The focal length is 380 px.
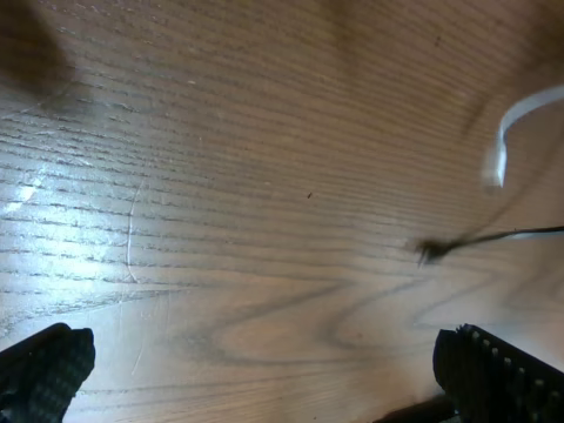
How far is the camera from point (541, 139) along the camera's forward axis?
10.48 inches

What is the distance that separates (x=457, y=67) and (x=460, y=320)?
26.3 cm

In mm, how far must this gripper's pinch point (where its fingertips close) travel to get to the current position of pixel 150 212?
85

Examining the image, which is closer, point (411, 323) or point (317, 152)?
point (317, 152)

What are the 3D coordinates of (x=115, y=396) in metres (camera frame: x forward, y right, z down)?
(0.204, -0.091, 0.101)

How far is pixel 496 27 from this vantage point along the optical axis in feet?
0.631

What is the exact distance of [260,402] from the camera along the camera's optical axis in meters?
0.279

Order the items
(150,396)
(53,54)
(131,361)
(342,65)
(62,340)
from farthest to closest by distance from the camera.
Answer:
(150,396) → (131,361) → (342,65) → (53,54) → (62,340)

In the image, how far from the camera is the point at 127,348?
18.9cm

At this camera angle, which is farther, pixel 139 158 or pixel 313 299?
pixel 313 299

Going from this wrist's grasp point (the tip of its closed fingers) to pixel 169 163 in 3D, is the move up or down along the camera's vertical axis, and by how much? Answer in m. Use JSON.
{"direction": "up", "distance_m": 0.053}

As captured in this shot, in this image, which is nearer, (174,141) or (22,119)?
(22,119)

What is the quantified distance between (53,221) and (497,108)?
238mm

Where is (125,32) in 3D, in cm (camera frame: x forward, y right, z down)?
(11.9, -5.0, -5.7)

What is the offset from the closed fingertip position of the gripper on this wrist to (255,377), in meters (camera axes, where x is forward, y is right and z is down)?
(0.163, -0.013, 0.079)

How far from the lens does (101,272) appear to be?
159mm

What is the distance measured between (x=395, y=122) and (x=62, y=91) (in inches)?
5.84

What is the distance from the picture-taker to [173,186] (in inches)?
6.08

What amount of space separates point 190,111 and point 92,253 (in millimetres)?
71

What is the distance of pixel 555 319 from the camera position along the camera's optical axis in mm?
526

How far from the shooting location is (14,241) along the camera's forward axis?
0.135 meters

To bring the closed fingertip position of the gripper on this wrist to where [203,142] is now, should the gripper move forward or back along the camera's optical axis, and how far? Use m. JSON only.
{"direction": "forward", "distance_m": 0.056}

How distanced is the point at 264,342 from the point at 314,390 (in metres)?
0.098

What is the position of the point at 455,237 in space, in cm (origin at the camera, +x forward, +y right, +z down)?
(28.3, 12.6, 1.9)

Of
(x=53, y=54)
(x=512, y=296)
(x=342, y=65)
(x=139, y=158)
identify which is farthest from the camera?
(x=512, y=296)

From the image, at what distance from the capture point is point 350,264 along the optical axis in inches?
9.48

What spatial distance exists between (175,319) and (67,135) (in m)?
0.107
